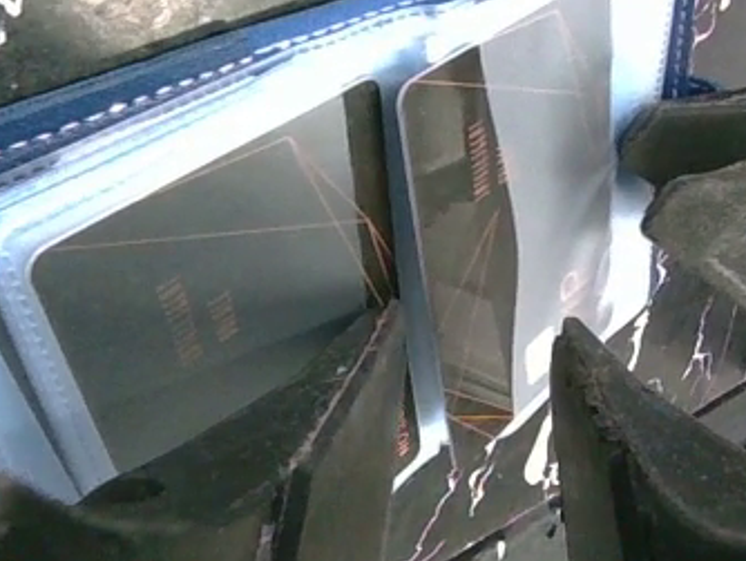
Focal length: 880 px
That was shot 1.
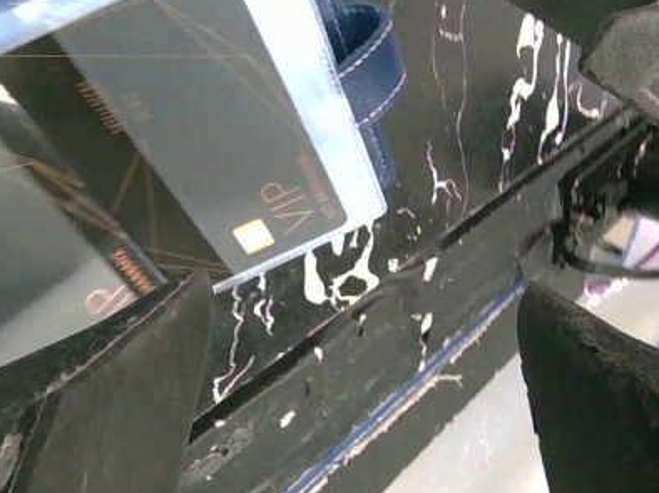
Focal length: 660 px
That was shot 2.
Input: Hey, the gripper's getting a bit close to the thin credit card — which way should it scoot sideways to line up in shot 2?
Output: left
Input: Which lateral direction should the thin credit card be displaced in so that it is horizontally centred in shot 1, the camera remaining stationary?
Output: left
